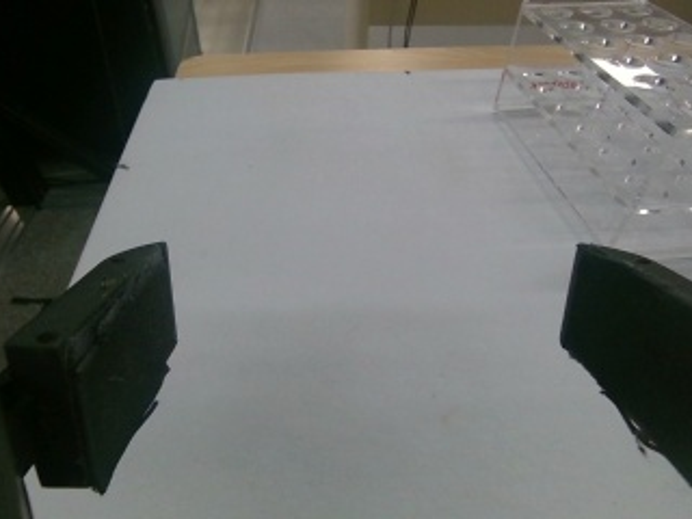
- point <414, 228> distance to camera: 24.3 centimeters
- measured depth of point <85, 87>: 113.1 centimeters
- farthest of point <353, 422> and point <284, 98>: Point <284, 98>
